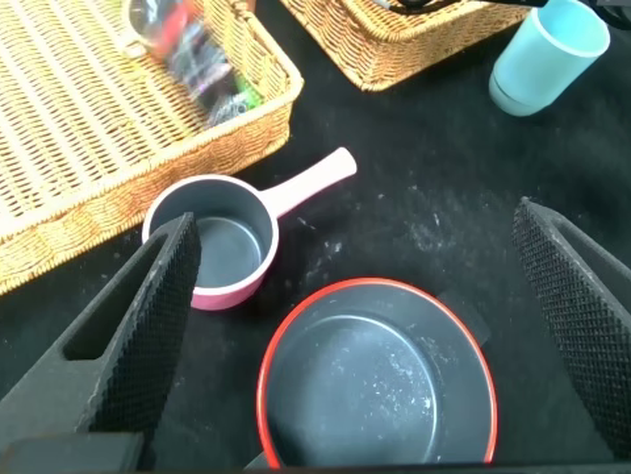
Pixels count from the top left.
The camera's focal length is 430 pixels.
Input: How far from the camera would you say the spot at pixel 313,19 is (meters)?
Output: 0.436 m
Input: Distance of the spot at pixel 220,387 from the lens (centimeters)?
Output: 29.3 cm
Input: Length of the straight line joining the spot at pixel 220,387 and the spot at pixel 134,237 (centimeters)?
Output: 13.2 cm
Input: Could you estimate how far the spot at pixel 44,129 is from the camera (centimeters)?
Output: 34.2 cm
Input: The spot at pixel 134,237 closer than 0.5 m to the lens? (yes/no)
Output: yes
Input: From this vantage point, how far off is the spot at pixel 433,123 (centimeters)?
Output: 43.5 cm
